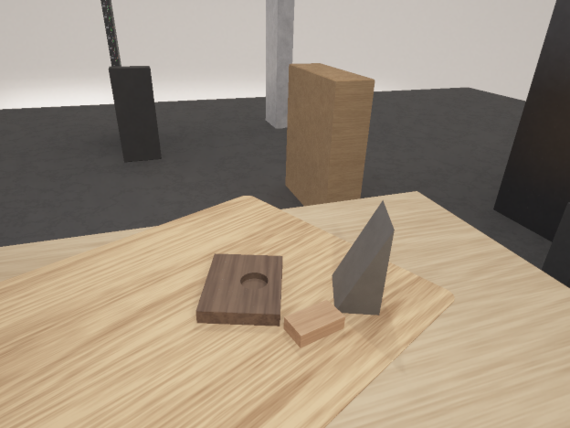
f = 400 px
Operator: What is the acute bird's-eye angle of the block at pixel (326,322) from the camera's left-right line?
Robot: About 32°
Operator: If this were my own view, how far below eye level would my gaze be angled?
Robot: About 27°
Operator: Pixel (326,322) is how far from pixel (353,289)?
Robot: About 2 inches
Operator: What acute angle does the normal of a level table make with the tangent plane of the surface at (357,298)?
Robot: About 0°
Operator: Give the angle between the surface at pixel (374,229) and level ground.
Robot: About 66°
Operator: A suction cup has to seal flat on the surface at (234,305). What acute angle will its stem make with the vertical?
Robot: About 0°
